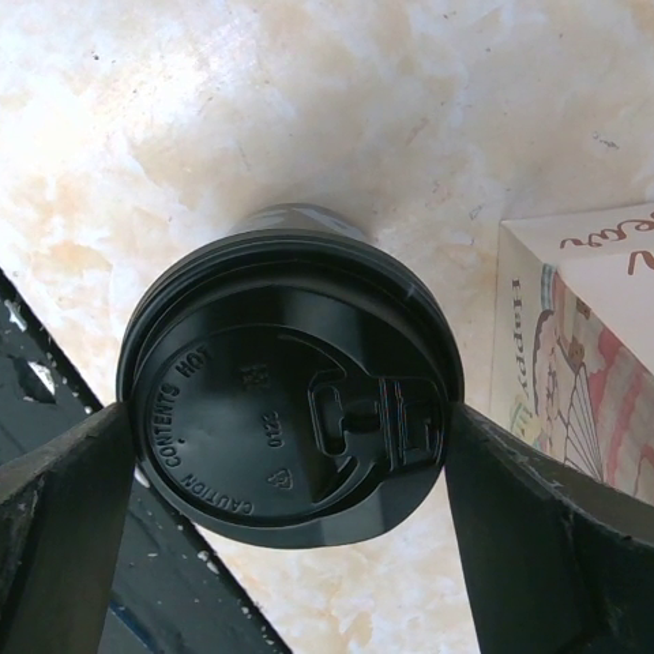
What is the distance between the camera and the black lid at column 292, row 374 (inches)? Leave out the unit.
5.3
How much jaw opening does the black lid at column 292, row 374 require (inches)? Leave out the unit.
3.2
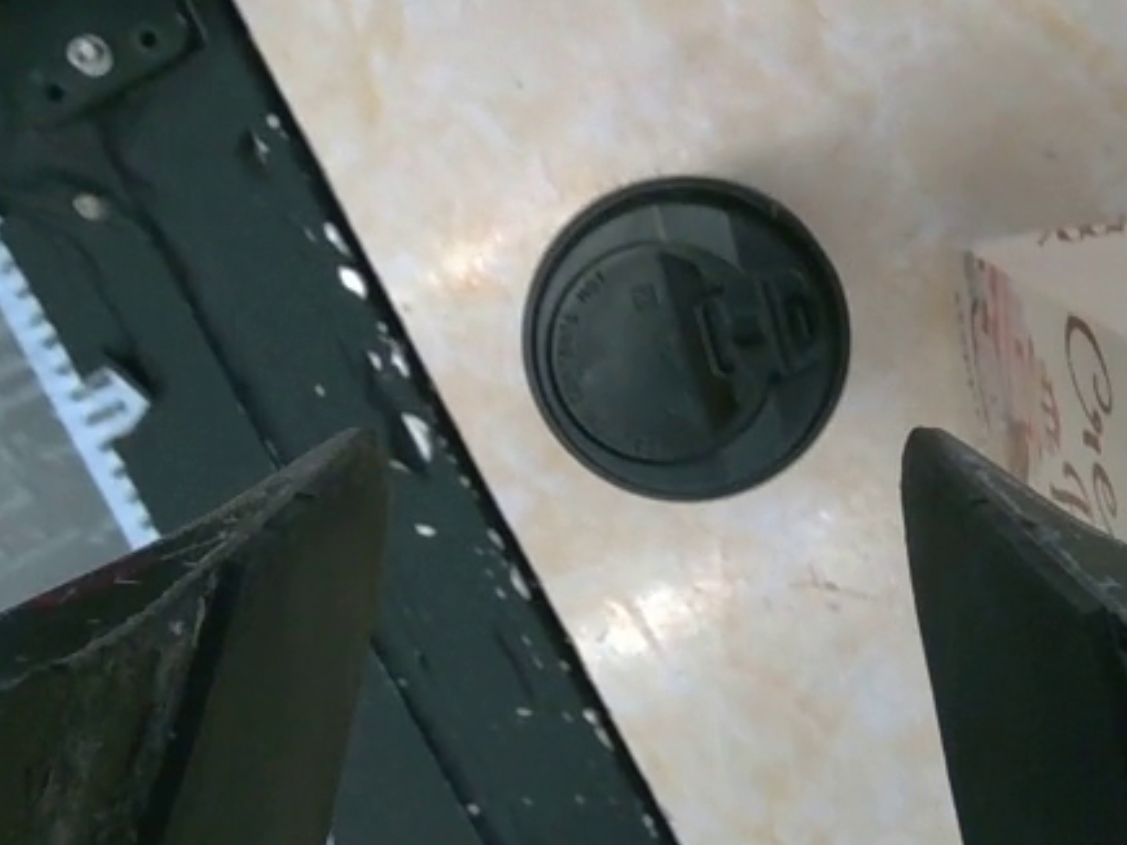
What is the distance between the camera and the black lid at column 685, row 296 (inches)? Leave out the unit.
11.6
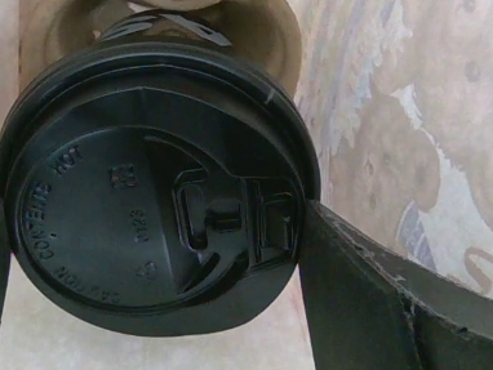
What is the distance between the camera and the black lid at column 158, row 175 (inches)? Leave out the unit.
5.2
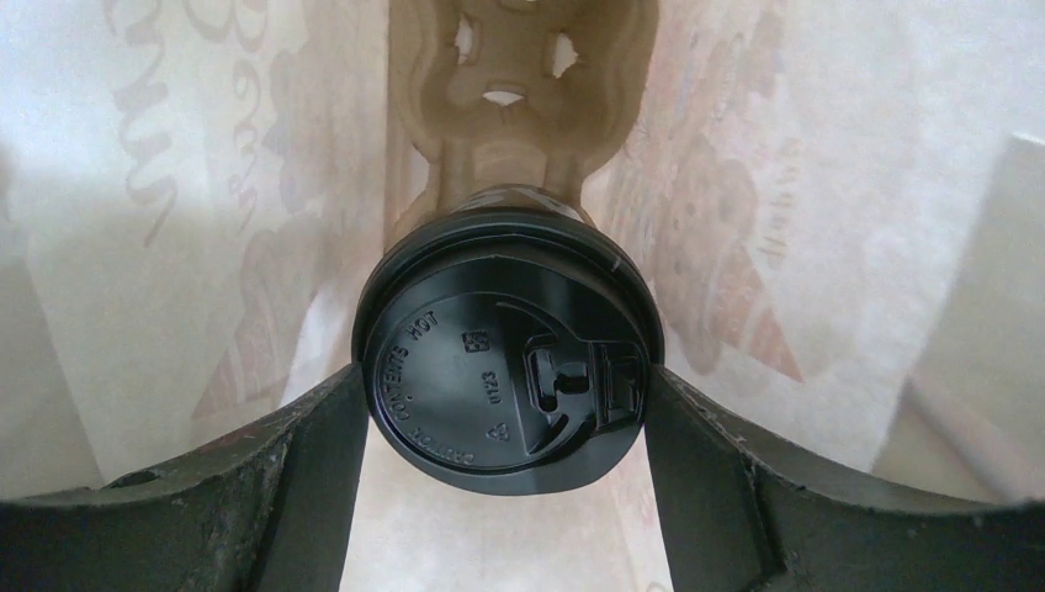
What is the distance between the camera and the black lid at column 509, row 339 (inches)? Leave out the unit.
5.2
